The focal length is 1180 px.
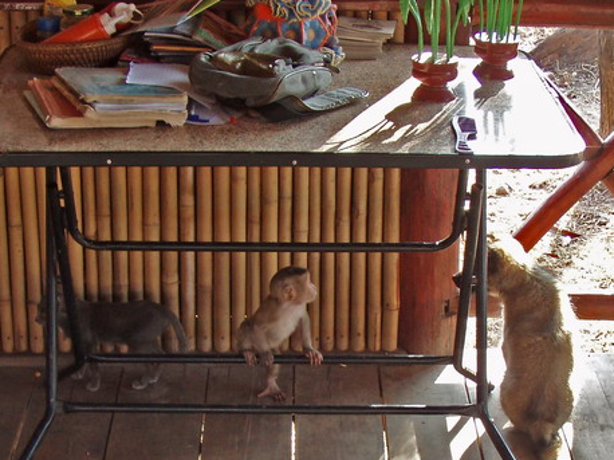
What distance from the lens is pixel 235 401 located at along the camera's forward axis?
139 inches

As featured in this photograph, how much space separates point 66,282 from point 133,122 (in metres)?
0.77

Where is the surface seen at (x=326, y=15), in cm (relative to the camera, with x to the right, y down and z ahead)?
(5, -56, 310)

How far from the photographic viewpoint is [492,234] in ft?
11.5

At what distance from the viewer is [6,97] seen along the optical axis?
2866 mm

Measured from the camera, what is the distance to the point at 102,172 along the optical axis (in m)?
3.57

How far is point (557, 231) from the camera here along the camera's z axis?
634cm

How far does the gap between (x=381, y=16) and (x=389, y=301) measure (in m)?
0.89

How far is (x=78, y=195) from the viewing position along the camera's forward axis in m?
3.61

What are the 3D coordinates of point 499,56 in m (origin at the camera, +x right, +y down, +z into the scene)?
(0.49, -0.44, 3.01)

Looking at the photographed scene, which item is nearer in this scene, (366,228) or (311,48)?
(311,48)

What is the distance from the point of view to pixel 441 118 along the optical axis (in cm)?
278

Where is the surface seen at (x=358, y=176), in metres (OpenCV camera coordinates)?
(0.16, -0.16, 3.56)

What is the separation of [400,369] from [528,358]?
625mm

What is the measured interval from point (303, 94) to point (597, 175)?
1.13m

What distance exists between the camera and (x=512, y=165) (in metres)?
2.54

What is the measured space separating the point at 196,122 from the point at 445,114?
59cm

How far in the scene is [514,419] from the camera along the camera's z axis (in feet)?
10.6

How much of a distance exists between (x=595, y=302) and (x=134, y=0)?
165 centimetres

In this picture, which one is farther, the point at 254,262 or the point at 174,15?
the point at 254,262

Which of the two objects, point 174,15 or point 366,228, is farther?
point 366,228
